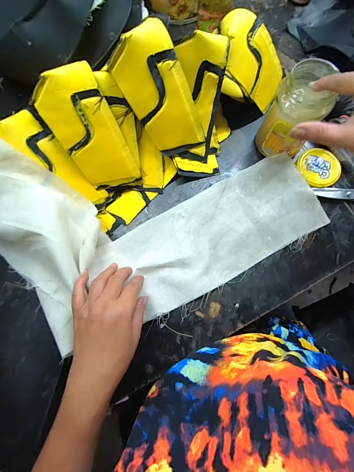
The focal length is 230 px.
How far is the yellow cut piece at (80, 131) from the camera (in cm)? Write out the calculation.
Edges: (50, 69), (135, 180)
Actual size ≈ 20.1 cm
Size in the image = √((135 − 50)² + (180 − 69)²) = 140 px
Distance from the camera = focal length × actual size / size in the image = 230 × 20.1 / 140 = 33.0 cm
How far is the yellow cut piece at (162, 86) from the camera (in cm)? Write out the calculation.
Edges: (130, 30), (179, 152)
Actual size ≈ 18.5 cm
Size in the image = √((179 − 130)² + (152 − 30)²) = 131 px
Distance from the camera = focal length × actual size / size in the image = 230 × 18.5 / 131 = 32.5 cm
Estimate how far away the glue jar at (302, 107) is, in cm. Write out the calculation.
Edges: (331, 63), (260, 152)
Actual size ≈ 17.4 cm
Size in the image = √((331 − 260)² + (152 − 63)²) = 114 px
Distance from the camera = focal length × actual size / size in the image = 230 × 17.4 / 114 = 35.1 cm
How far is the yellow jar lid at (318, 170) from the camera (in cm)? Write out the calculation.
Edges: (296, 167), (341, 167)
Actual size ≈ 7.7 cm
Size in the image = 341 − 296 = 45 px
Distance from the camera = focal length × actual size / size in the image = 230 × 7.7 / 45 = 39.4 cm
